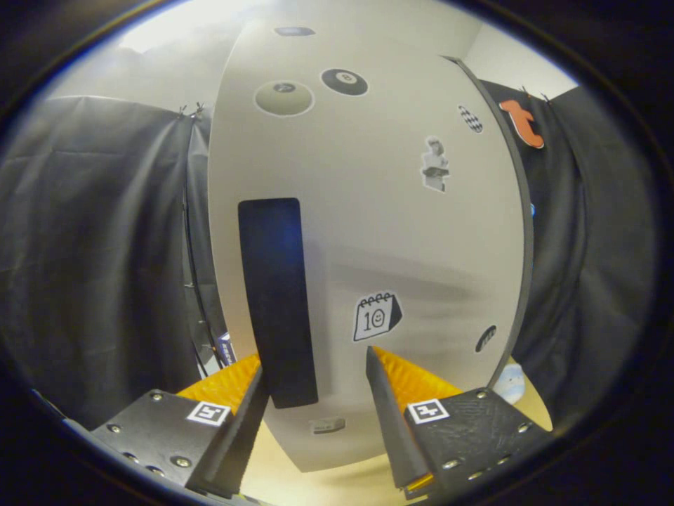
| point <197, 374> vs point <128, 231> closest | Point <128, 231>. |
| point <161, 230> vs point <213, 367> closest | Point <161, 230>. |
| point <196, 190> → point <197, 374> length | 920 millimetres. |
| depth at point <209, 366> | 809 millimetres. |
| distance point <209, 366> to point <196, 356> | 86 millimetres. |
